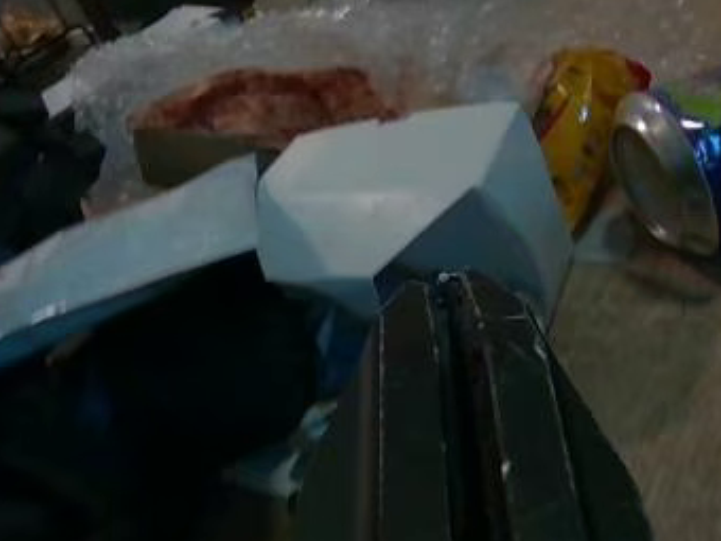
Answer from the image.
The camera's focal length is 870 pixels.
What's the range from the camera to the spot at (18, 327) (cm)?
21.5 centimetres.
What's the range from the camera to the spot at (149, 96) (cm)?
46.2 centimetres.
What's the range from the camera to the spot at (609, 7) (cm)?
44.8 centimetres.
What's the range from the camera to the spot at (60, 153) (cm)?
41.3 centimetres.
What's the range from the camera to the spot at (259, 113) (cm)?
38.4 centimetres.
What's the range from the camera to the spot at (58, 334) (cm)?
21.3 centimetres.
Are the camera and the spot at (266, 344) separated by more than 15 centimetres? Yes or no?
Yes.
